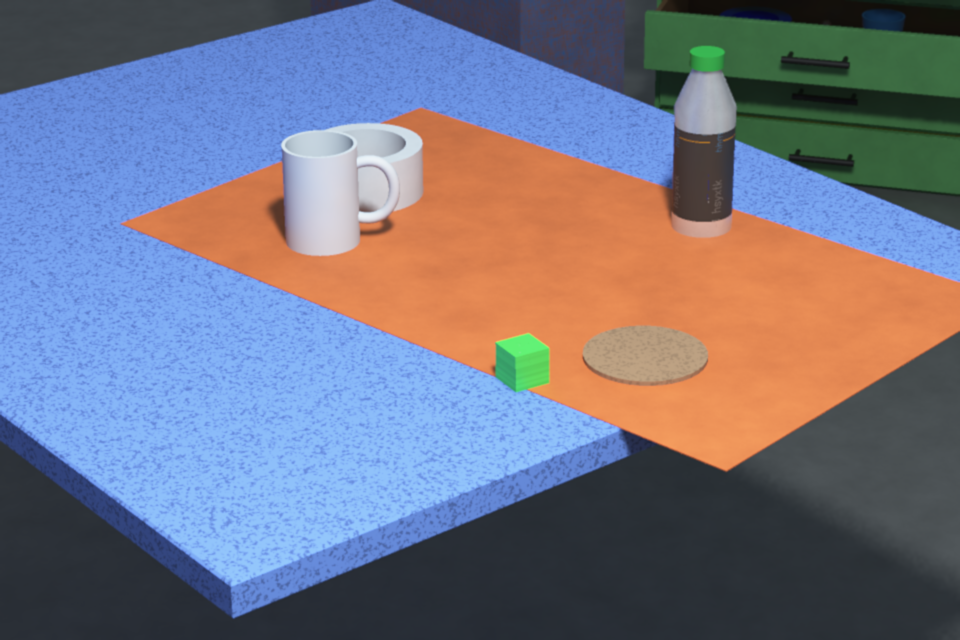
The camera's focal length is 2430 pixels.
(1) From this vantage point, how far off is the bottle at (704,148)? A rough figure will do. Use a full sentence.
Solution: As far as I can tell, the bottle at (704,148) is 2.1 m from the camera.
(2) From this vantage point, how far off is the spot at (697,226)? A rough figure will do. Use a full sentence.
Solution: As far as I can tell, the spot at (697,226) is 2.2 m from the camera.
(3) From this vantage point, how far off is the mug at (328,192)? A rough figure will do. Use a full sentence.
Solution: As far as I can tell, the mug at (328,192) is 2.1 m from the camera.
